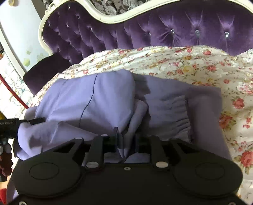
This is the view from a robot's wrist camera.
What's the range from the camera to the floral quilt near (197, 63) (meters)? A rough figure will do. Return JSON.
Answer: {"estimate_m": 0.22}
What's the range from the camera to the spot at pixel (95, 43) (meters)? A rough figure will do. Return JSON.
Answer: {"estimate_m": 0.59}
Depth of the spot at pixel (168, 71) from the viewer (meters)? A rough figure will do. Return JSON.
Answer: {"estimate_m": 0.24}
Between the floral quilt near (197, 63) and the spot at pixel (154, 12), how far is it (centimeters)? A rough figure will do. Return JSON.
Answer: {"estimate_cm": 25}
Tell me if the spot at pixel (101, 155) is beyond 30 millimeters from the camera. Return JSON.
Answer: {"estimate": true}
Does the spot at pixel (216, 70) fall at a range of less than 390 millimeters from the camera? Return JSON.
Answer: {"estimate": true}
